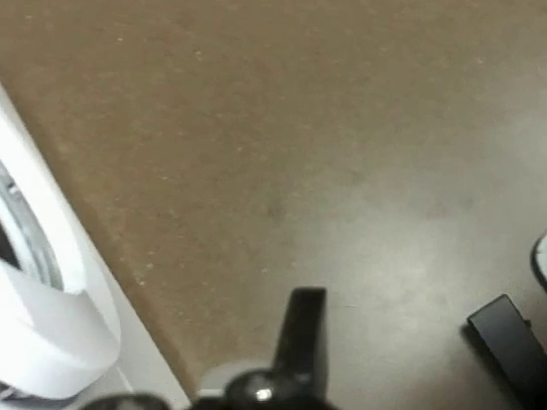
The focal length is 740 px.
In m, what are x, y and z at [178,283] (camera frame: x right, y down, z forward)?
(-0.154, 0.131, 1.259)

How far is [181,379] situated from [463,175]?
581 millimetres

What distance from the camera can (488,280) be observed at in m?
1.197

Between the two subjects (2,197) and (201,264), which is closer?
(2,197)

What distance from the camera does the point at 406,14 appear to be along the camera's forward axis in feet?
4.411

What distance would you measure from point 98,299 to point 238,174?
559 mm

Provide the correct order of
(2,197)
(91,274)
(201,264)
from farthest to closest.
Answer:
(201,264) → (2,197) → (91,274)

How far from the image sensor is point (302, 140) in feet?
4.267

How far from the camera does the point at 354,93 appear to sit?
1.315 metres

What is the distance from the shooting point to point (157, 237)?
50.55 inches

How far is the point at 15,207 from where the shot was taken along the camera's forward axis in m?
0.877

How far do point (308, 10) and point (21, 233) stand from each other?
721mm

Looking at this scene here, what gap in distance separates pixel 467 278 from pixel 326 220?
10.16 inches

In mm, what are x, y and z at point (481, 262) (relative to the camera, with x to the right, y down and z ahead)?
(349, 96, 1207)

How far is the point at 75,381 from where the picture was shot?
0.600 metres

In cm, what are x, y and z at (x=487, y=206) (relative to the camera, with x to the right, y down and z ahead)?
(36.6, 0.1, 123.3)

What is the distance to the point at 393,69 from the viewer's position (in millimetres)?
1319

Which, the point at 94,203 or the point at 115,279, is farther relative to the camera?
the point at 94,203

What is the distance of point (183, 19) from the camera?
4.546 ft

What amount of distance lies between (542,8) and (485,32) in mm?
119

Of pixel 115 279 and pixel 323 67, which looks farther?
pixel 323 67

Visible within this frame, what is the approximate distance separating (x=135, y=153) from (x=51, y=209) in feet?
1.509

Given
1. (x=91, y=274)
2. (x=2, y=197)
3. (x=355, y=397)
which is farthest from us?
(x=355, y=397)
